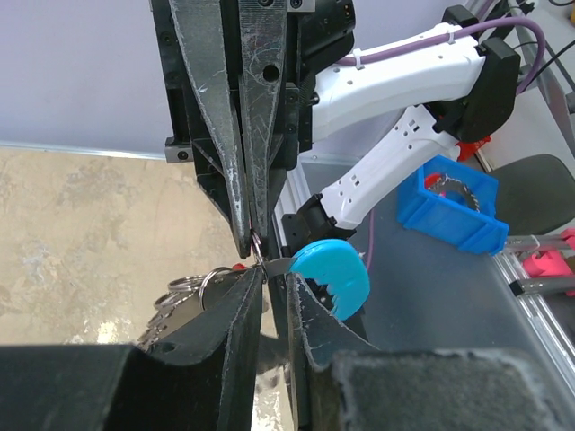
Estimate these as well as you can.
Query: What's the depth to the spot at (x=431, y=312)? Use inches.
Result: 26.1 in
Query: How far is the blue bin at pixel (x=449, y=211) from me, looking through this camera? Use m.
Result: 0.711 m
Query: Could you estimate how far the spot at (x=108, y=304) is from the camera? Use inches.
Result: 19.6 in
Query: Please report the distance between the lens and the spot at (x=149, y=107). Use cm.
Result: 65.6 cm
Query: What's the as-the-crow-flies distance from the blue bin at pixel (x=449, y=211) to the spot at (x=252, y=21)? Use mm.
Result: 655 mm
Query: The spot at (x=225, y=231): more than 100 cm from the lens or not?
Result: no
